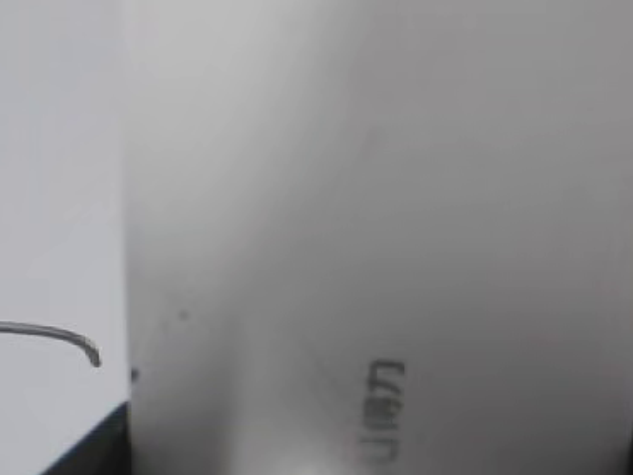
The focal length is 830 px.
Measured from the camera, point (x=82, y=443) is 10.3 centimeters away.
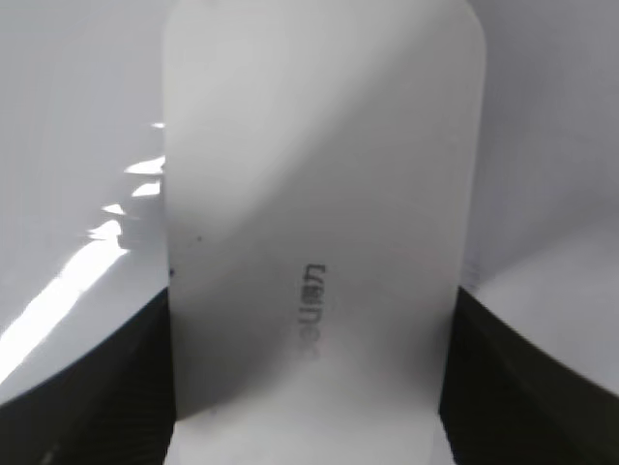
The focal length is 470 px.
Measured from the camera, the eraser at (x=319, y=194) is 10.0 centimeters away.
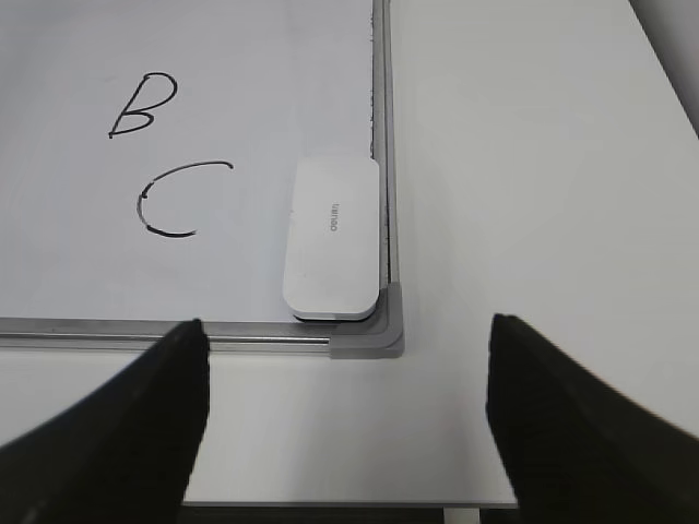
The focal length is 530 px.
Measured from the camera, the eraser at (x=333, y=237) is 35.3 centimeters away.
